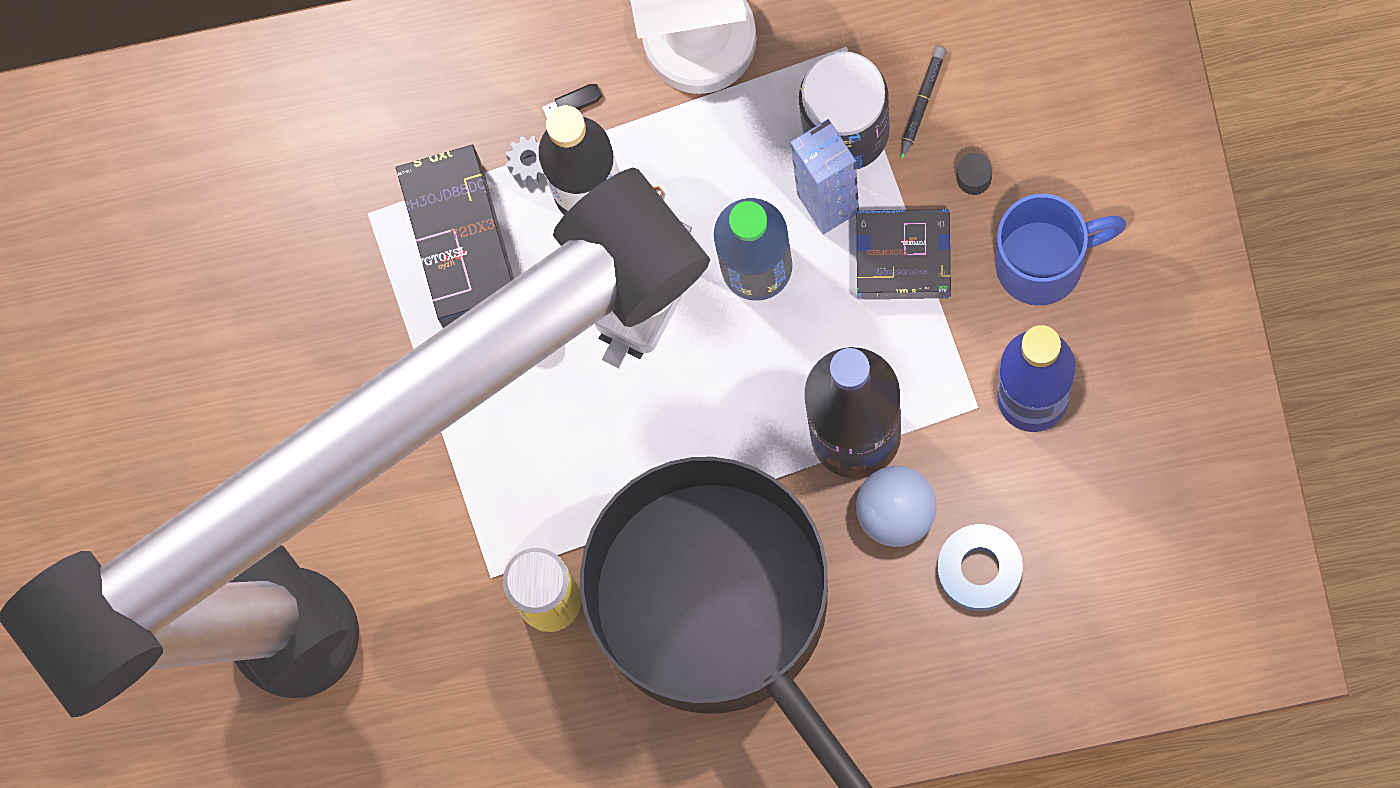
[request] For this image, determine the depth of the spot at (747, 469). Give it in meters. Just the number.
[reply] 3.28
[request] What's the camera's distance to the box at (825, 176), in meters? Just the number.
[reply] 3.24
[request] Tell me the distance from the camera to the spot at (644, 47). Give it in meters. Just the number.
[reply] 3.43
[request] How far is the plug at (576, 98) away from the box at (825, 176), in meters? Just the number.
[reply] 0.30
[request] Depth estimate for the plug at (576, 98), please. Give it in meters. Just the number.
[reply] 3.44
